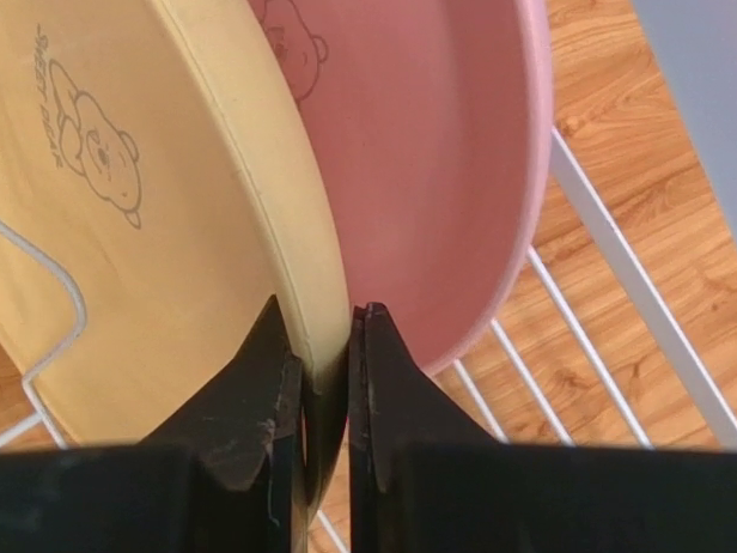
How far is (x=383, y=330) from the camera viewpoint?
0.12m

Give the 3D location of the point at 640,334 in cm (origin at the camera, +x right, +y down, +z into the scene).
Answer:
(13.4, 2.8, 38.8)

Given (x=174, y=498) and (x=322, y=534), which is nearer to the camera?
(x=174, y=498)

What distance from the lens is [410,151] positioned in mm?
184

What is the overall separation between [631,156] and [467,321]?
0.27 metres

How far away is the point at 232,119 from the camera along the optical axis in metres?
0.10

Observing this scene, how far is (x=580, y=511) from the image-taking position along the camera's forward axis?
0.03m

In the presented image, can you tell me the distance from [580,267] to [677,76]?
0.16 m

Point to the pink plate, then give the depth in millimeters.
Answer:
[420, 38], 169 millimeters

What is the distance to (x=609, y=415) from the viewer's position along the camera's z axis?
14.57 inches

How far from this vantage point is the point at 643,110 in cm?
41.8

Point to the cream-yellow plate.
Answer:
(42, 73)

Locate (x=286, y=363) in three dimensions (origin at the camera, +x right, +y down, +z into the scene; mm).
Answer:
(-12, 12, 109)

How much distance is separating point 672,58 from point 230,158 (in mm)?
424

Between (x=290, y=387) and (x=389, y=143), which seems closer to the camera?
(x=290, y=387)

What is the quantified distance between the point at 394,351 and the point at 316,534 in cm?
20.5

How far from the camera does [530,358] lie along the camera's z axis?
1.167 feet

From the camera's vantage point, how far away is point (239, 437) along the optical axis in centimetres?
8.3

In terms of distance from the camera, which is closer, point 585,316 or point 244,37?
point 244,37
